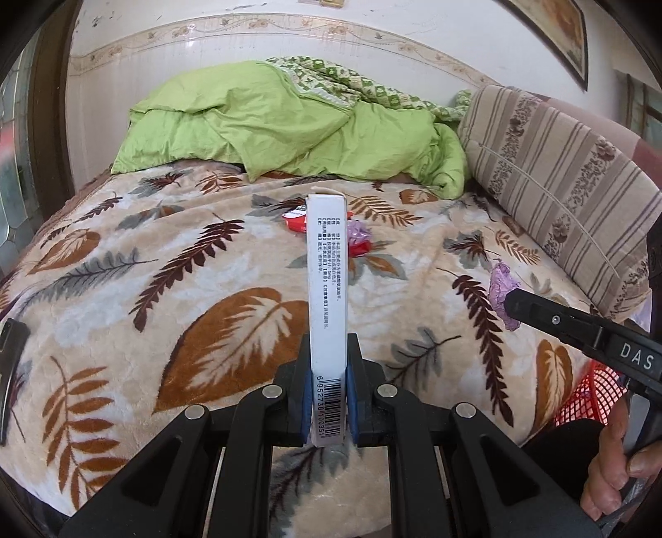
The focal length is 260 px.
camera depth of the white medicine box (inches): 3.5
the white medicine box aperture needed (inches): 0.5
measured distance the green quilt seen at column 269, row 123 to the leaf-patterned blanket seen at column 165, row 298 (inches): 19.2
